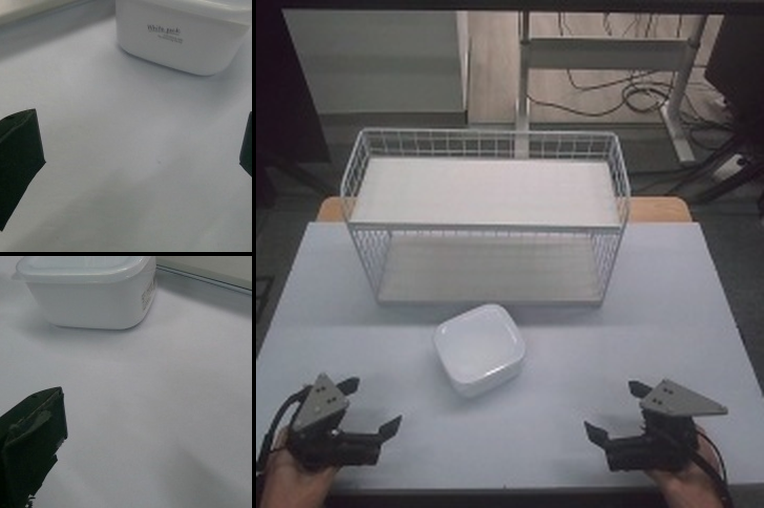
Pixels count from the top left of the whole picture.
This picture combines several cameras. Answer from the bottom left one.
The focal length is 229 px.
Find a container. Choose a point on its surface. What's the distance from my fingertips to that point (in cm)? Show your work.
Where the fingertips would meet: at (172, 395), depth ≈ 11.2 cm
Container: at (89, 292), depth ≈ 20.4 cm
Forward = object depth - fingertip depth = 20.4 - 11.2 = 9.2 cm
Right of the fingertips ≈ -6.6 cm
Down from the fingertips ≈ -8.7 cm
Distance = √(forward² + right² + down²) = √(9.2² + (-6.6)² + (-8.7)²) = 14.3 cm
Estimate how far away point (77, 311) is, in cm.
22.4
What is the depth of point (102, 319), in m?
0.229
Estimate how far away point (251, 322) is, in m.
0.231
